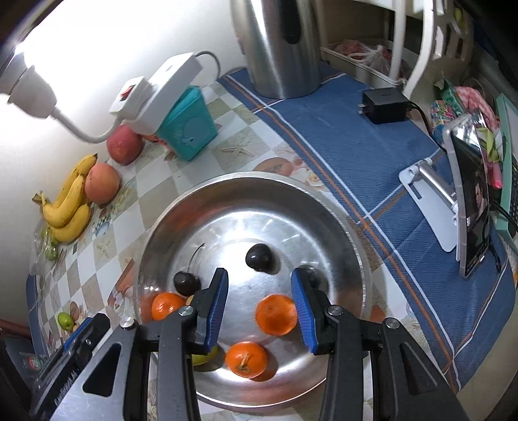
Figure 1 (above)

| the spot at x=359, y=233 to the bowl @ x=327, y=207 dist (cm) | 5 |
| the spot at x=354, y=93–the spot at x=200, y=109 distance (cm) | 25 |
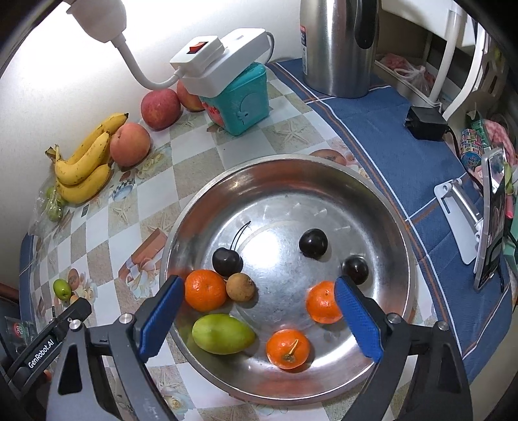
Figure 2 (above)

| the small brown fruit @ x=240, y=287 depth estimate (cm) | 16 |
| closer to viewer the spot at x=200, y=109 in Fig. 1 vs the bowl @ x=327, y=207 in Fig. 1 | bowl @ x=327, y=207 in Fig. 1 |
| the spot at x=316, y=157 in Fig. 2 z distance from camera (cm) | 18 |
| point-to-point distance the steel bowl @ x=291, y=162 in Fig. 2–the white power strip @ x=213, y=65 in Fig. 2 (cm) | 13 |
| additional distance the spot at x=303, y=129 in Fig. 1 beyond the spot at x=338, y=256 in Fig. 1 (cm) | 8 |
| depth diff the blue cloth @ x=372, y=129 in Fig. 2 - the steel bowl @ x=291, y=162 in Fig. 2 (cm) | 4 |
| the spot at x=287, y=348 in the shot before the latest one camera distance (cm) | 16 |
